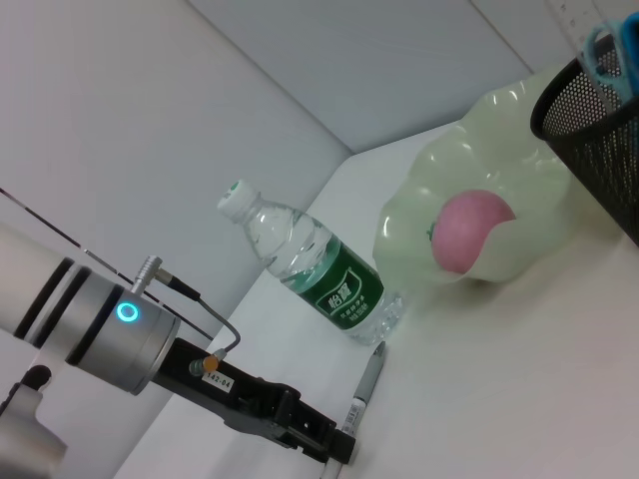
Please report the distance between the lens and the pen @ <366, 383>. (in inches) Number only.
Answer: 18.7
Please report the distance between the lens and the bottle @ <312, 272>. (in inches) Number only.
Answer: 19.1
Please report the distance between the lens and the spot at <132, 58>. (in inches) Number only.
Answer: 33.4
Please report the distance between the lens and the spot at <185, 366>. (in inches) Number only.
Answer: 15.5
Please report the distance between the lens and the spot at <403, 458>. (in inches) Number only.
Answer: 15.6
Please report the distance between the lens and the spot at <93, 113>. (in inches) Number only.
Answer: 32.7
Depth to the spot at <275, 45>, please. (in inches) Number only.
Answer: 33.0
